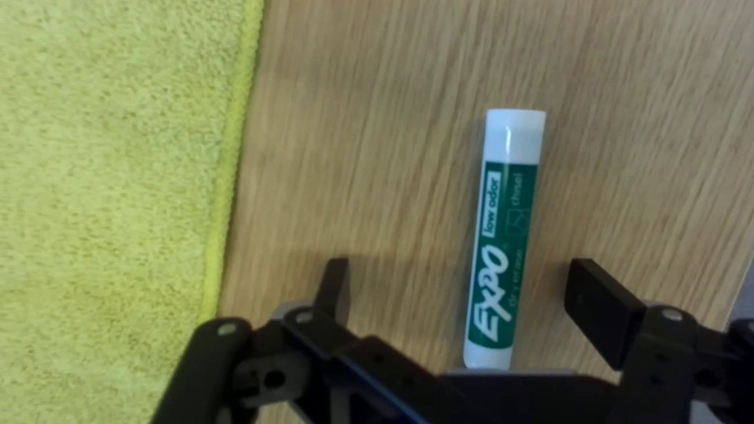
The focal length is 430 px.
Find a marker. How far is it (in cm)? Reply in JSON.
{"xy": [506, 235], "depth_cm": 14.1}
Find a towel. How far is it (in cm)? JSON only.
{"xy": [118, 177], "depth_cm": 14.7}
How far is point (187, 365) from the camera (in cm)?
9.5
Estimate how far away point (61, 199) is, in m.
0.148
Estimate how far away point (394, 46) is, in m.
0.145
